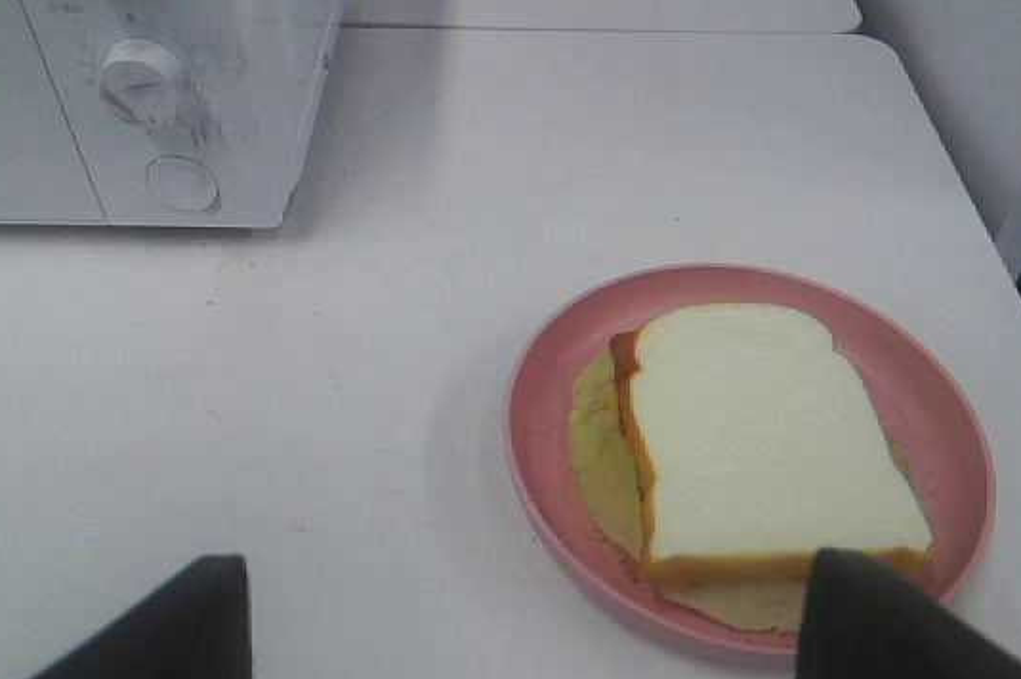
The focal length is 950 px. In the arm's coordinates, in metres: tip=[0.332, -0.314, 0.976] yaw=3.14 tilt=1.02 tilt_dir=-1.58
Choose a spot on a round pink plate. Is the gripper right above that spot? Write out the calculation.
Round pink plate: at (546, 401)
Spot straight below the gripper: below the picture
Offset right in the picture ≈ 0.021 m
Offset up in the picture ≈ 0.210 m
Picture right, in the arm's axes = (cos(yaw), sin(yaw)) = (cos(3.14), sin(3.14)) = (-1.000, 0.002)
Picture up, in the arm's axes = (-sin(yaw), cos(yaw)) = (-0.002, -1.000)
Move = offset right * picture right + offset up * picture up = 0.021 * (-1.000, 0.002) + 0.210 * (-0.002, -1.000) = (-0.021, -0.210) m
Goal = tip + move = (0.332, -0.314) + (-0.021, -0.210) = (0.311, -0.524) m
Distance to move = sqrt((-0.021)^2 + (-0.210)^2) = 0.211 m
Lined up (within 0.02 m)? 0.211 >= 0.02, so no
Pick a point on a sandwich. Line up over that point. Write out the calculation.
Sandwich: at (766, 439)
Spot straight below the gripper: below the picture
Offset right in the picture ≈ 0.107 m
Offset up in the picture ≈ 0.165 m
Picture right, in the arm's axes = (cos(yaw), sin(yaw)) = (cos(3.14), sin(3.14)) = (-1.000, 0.002)
Picture up, in the arm's axes = (-sin(yaw), cos(yaw)) = (-0.002, -1.000)
Move = offset right * picture right + offset up * picture up = 0.107 * (-1.000, 0.002) + 0.165 * (-0.002, -1.000) = (-0.107, -0.165) m
Goal = tip + move = (0.332, -0.314) + (-0.107, -0.165) = (0.225, -0.479) m
Distance to move = sqrt((-0.107)^2 + (-0.165)^2) = 0.197 m
Lined up to begin with (within 0.02 m)? 0.197 >= 0.02, so no
